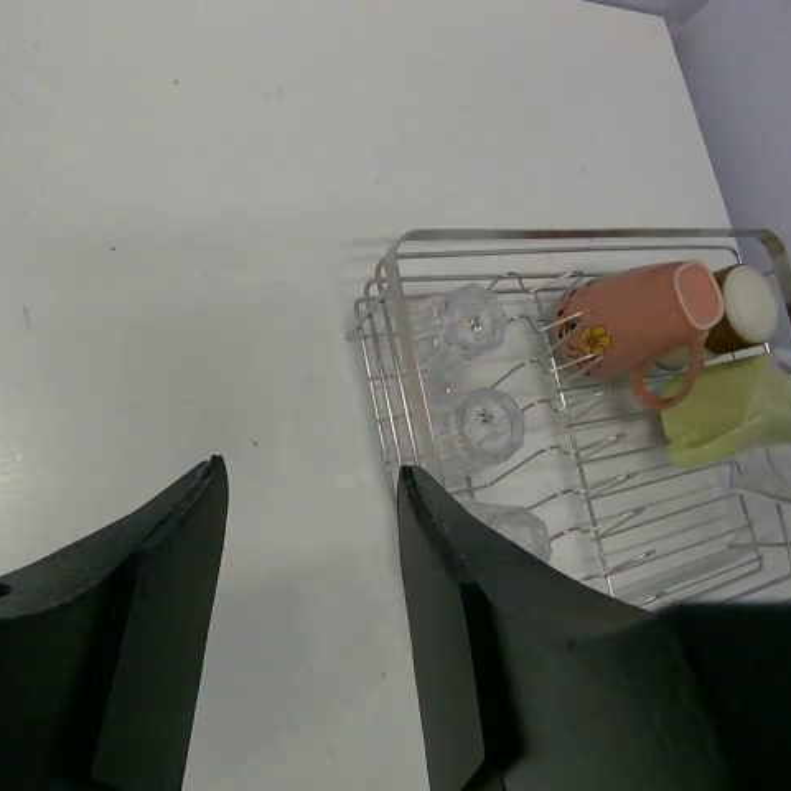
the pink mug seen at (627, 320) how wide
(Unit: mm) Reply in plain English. The real-world width of the pink mug seen at (627, 320) is close to 101 mm.
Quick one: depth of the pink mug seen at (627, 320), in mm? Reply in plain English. Relative to the camera, the pink mug seen at (627, 320) sits at a depth of 474 mm.
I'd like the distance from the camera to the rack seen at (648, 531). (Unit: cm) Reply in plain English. The rack seen at (648, 531) is at a depth of 56.6 cm.
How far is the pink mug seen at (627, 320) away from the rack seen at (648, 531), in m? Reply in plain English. Measured in 3D, the distance from the pink mug seen at (627, 320) to the rack seen at (648, 531) is 0.206 m.
